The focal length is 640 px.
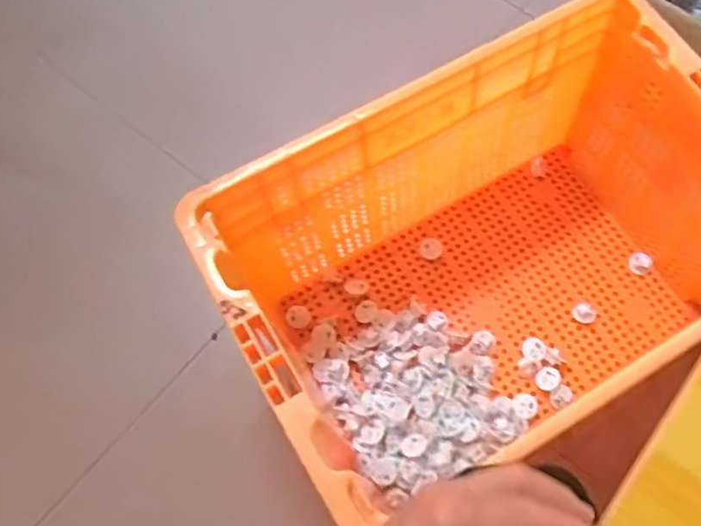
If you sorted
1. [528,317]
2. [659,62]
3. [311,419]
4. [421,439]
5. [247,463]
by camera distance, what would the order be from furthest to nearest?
1. [247,463]
2. [528,317]
3. [421,439]
4. [659,62]
5. [311,419]

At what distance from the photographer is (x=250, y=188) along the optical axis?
70.2cm

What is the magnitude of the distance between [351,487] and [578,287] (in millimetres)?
511

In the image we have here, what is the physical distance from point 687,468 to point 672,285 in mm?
621

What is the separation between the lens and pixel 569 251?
93.6 centimetres

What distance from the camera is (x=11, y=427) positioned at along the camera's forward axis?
1.502 m

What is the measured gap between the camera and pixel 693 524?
34.5 cm

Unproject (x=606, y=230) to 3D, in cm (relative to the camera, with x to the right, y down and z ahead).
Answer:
(38.8, -5.0, 94.1)

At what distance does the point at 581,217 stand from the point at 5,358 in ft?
3.914

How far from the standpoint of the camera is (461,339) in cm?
88.6

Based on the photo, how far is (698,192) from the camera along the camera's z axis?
0.782 metres

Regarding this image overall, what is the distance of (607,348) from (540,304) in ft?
0.367

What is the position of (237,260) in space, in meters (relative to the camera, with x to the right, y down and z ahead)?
(-0.133, -0.002, 0.799)

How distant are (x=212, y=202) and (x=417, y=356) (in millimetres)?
358

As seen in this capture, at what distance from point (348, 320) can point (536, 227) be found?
12.61 inches

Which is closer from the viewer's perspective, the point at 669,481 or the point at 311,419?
the point at 669,481

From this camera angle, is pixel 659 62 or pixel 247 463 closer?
pixel 659 62

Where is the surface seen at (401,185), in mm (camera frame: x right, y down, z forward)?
(70, -103, 863)

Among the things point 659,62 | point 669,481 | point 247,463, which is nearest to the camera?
point 669,481

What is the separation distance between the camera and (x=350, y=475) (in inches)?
22.15

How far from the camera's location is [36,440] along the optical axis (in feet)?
4.814

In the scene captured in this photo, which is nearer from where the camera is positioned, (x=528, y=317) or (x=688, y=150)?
(x=688, y=150)

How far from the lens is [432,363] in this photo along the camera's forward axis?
867mm
